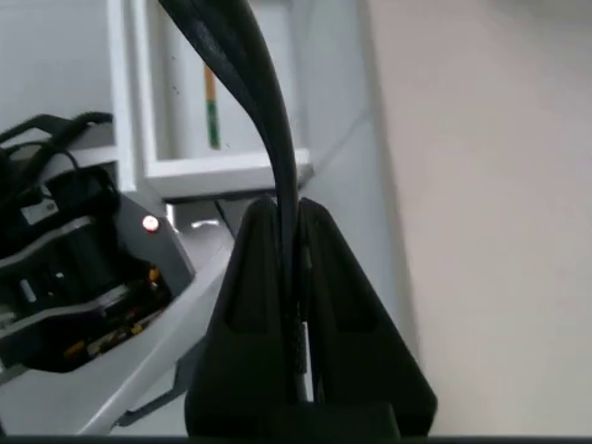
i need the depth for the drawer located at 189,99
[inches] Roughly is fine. Approx. 23 in.
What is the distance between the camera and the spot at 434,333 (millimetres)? Approx. 163 mm.
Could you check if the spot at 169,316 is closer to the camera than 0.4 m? No.
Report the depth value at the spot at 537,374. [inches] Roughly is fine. Approx. 7 in.
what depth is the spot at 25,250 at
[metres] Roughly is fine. Approx. 0.64 m.
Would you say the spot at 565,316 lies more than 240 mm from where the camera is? No.
